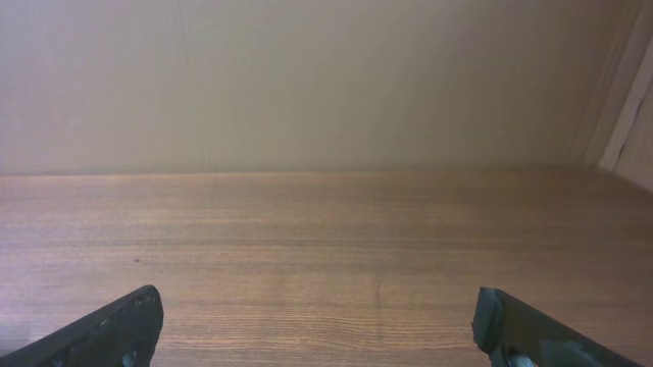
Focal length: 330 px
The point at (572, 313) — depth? About 318 millimeters
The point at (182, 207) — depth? About 517 millimeters
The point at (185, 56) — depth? About 558 millimeters
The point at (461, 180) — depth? About 581 millimeters
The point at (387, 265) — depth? About 385 millimeters
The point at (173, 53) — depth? About 556 millimeters
